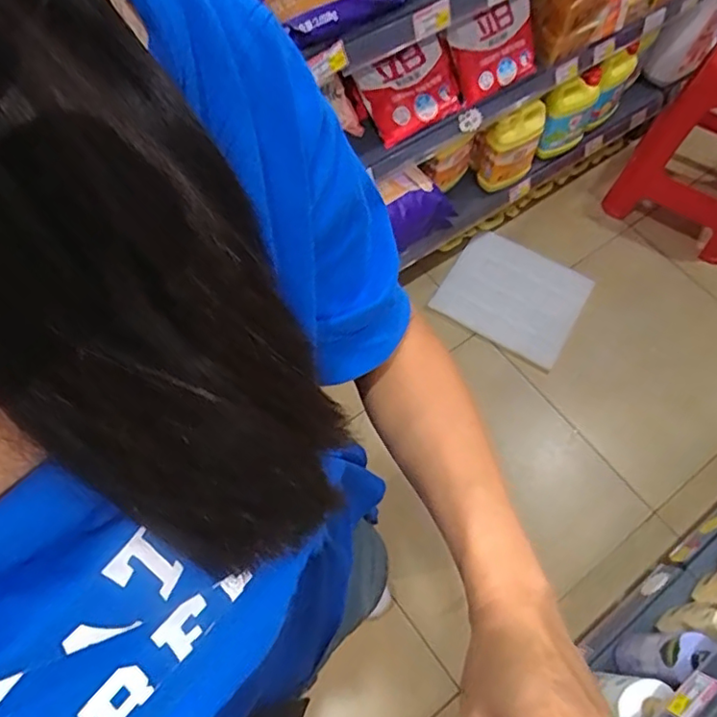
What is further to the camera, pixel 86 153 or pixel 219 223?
pixel 219 223

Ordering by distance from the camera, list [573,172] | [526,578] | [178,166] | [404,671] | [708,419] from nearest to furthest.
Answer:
[178,166], [526,578], [404,671], [708,419], [573,172]

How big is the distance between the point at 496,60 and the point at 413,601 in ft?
3.814

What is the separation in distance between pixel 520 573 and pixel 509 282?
1.422m

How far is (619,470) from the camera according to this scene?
1393 millimetres

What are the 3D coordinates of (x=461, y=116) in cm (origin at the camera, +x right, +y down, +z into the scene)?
(22.2, -51.8, 127.1)

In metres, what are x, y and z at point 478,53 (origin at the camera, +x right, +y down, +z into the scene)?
(0.248, -0.633, 1.231)

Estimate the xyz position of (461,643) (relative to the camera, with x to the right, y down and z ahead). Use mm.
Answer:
(206, 570, 1185)

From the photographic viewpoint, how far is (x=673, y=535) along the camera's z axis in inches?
52.24

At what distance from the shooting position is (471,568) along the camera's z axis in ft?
1.038

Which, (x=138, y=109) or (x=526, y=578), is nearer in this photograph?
(x=138, y=109)

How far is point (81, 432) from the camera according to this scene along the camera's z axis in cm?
18.9

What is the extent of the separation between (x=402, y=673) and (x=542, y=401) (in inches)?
28.24

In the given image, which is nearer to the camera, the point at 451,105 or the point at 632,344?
the point at 451,105

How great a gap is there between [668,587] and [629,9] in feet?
4.187

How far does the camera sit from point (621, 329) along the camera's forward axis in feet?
5.335

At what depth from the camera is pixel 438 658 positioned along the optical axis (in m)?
1.196

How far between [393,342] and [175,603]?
20.9 cm

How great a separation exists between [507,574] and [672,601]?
1.010m

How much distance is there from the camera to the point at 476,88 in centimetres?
124.7

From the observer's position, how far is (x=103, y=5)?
0.183 metres

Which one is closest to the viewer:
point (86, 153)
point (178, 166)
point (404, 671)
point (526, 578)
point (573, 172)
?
point (86, 153)

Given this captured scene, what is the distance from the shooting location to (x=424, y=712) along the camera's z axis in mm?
1154
